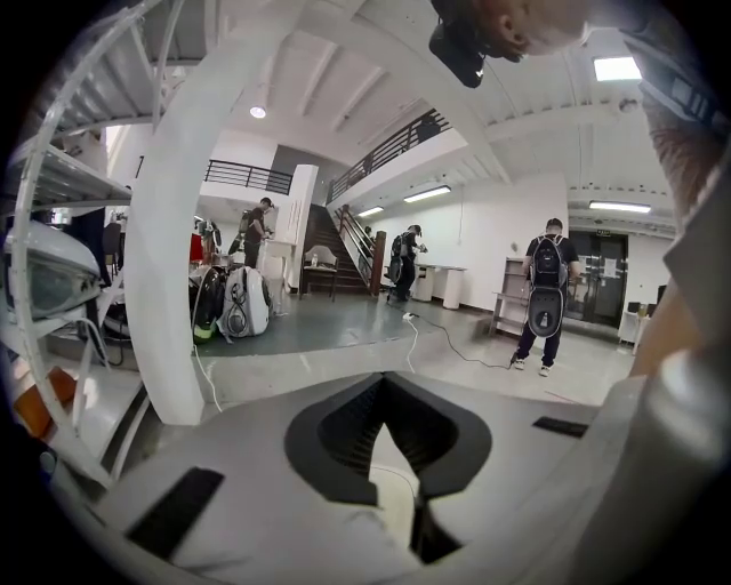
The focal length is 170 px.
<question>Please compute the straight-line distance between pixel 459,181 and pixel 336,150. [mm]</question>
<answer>4502mm.</answer>
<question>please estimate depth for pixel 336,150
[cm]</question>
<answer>489.6cm.</answer>
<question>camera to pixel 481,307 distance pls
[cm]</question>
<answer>261.3cm.</answer>
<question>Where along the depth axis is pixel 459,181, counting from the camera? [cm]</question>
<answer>277.0cm.</answer>
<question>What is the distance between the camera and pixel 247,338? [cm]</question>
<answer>84.8cm.</answer>
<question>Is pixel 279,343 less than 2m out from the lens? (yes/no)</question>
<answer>Yes.</answer>
